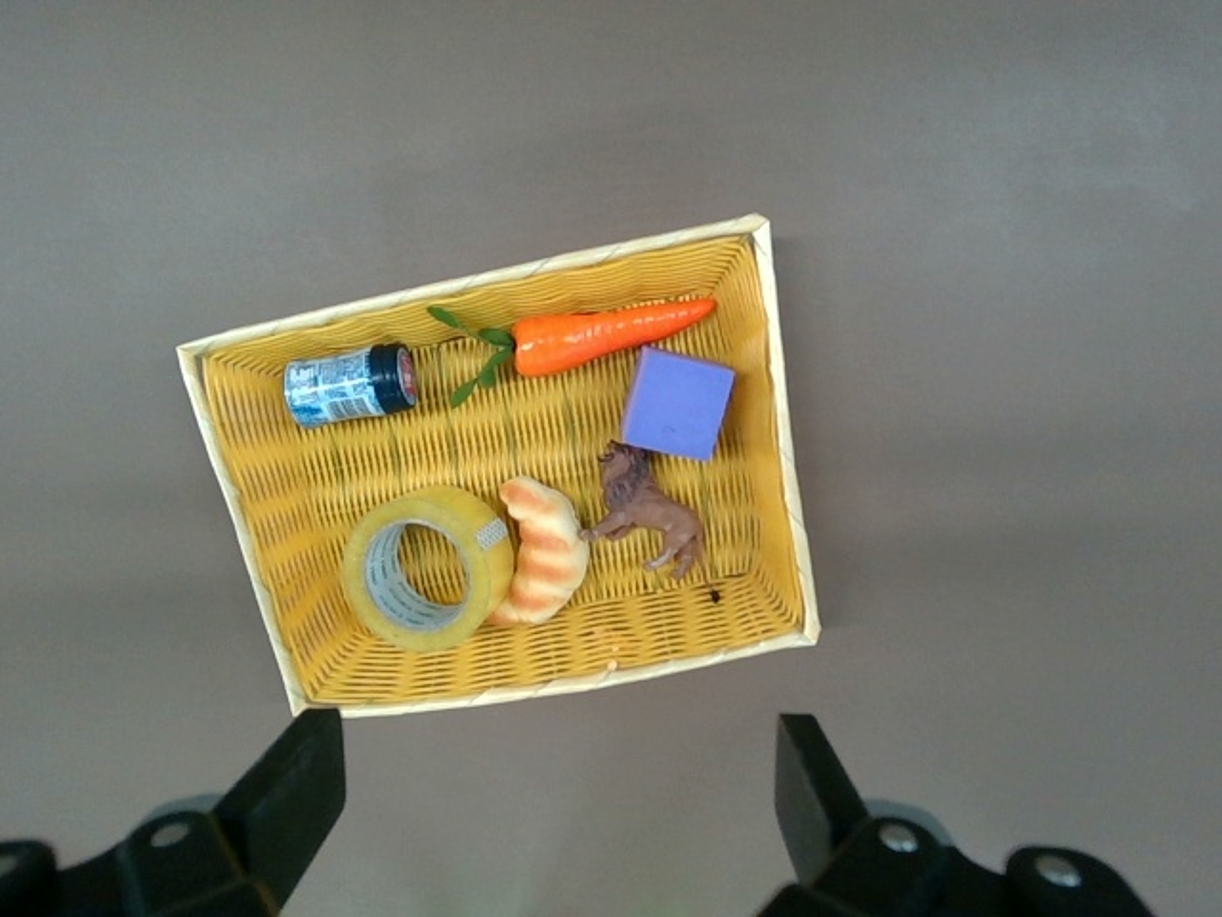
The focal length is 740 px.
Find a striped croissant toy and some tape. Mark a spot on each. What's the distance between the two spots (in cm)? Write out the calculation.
Striped croissant toy: at (554, 554), depth: about 53.0 cm
Tape: at (422, 625), depth: about 52.6 cm
Gap in the image plane: about 10.6 cm
Depth gap = 53.0 - 52.6 = 0.4 cm
Distance = sqrt(gap in the image plane^2 + depth gap^2) = sqrt(10.6^2 + 0.4^2) = 10.6 cm
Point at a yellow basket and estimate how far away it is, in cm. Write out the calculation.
Location: (298, 486)
Opposite edges: (241, 543), (787, 429)
Size in the image = sqrt((787 - 241)^2 + (543 - 429)^2) = 558 px
Actual size: about 38.2 cm
Distance from the camera = focal length * actual size / size in the image = 740 * 38.2 / 558 = 50.7 cm
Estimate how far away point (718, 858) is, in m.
0.621
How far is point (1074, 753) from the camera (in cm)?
59.3
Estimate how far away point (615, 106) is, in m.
0.504
